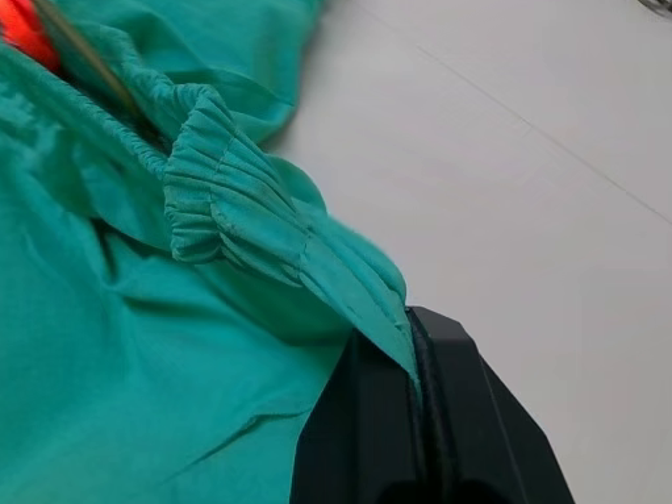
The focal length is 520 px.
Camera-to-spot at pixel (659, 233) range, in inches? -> 11.5
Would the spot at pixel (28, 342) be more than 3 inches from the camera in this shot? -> Yes.
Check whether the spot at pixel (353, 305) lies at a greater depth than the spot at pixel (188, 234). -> No.
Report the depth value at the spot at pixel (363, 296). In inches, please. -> 3.2
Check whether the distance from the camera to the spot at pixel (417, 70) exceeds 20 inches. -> No.
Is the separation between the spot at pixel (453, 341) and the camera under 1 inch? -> No.
